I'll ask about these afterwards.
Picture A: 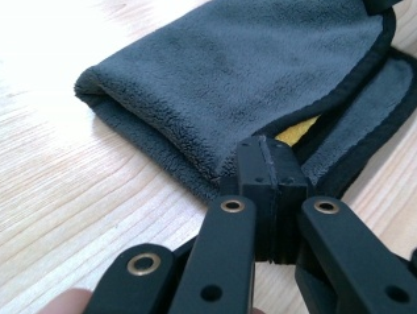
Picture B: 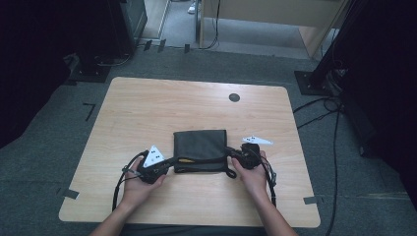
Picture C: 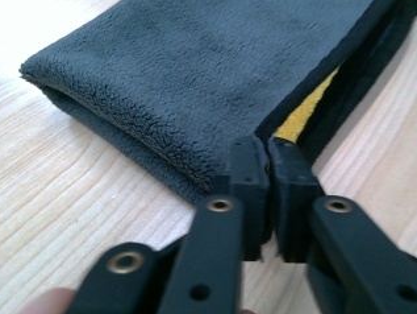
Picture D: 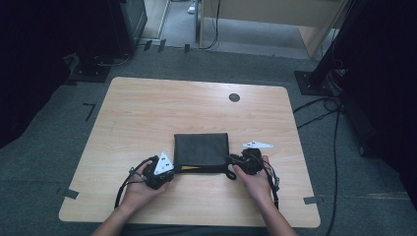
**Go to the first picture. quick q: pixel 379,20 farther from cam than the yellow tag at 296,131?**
yep

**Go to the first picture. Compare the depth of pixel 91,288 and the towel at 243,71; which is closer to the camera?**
pixel 91,288

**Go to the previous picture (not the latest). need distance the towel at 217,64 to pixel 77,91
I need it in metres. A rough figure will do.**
about 0.07 m

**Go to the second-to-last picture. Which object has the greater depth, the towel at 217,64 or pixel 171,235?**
the towel at 217,64

